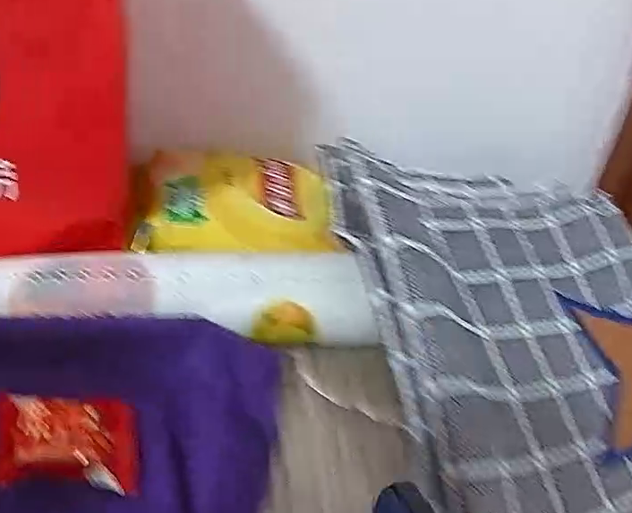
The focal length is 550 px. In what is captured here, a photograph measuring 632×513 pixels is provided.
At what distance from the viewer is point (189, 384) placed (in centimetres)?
27.3

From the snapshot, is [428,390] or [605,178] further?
[605,178]

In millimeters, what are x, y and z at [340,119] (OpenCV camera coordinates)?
(23, -109, 436)

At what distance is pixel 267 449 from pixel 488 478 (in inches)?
4.38

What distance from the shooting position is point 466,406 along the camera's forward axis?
25.9cm

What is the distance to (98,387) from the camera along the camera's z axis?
27.0 cm

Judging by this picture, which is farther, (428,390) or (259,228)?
(259,228)

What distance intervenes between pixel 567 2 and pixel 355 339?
34.1cm

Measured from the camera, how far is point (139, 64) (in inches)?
14.59

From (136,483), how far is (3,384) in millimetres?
95

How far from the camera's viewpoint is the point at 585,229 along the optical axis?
405mm

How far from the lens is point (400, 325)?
0.951 ft

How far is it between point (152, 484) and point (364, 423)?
0.13 meters

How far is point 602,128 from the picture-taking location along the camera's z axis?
1.602 feet

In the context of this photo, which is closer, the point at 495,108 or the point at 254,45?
the point at 254,45

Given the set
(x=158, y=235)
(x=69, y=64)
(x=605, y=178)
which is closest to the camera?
(x=69, y=64)

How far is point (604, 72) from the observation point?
45.0 cm

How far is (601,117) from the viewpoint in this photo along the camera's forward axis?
48.0 cm

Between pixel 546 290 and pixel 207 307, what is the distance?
238 millimetres

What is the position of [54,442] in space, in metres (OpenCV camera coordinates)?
(-0.119, 0.085, 0.223)

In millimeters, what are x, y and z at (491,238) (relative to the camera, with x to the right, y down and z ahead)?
(127, -16, 385)

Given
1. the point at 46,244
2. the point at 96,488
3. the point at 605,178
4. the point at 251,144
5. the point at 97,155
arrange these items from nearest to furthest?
the point at 96,488 → the point at 97,155 → the point at 46,244 → the point at 251,144 → the point at 605,178

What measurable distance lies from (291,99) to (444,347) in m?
0.23
